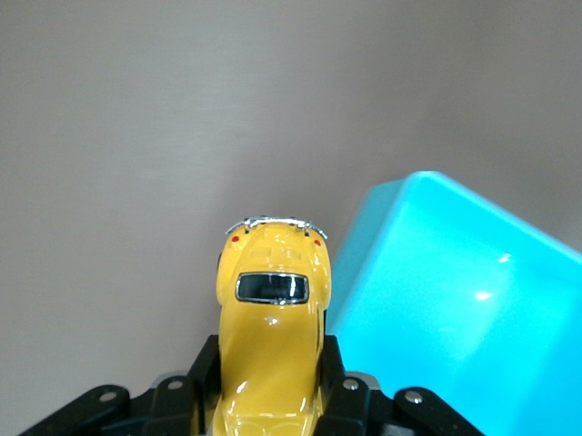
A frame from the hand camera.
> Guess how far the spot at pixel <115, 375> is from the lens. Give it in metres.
It's about 0.339 metres away.
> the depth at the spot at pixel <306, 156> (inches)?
I'd estimate 13.7 inches.
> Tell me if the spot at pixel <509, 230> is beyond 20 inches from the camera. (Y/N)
N
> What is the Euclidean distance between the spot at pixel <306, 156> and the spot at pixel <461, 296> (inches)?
They're about 9.1 inches apart.
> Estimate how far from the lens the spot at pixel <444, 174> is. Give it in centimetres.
Somewhere near 37.4 centimetres.
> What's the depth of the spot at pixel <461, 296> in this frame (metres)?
Maybe 0.388 metres.
